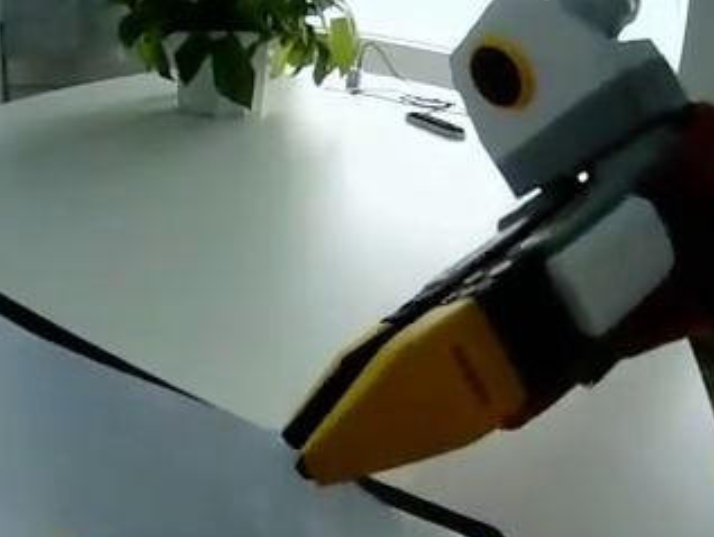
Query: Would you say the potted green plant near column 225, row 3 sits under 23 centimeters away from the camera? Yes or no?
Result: No.
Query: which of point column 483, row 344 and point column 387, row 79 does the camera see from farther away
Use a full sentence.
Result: Between point column 387, row 79 and point column 483, row 344, the one that lies farther from the camera is point column 387, row 79.
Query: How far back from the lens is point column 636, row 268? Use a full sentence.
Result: The distance from the camera to point column 636, row 268 comes out to 9.3 centimeters.
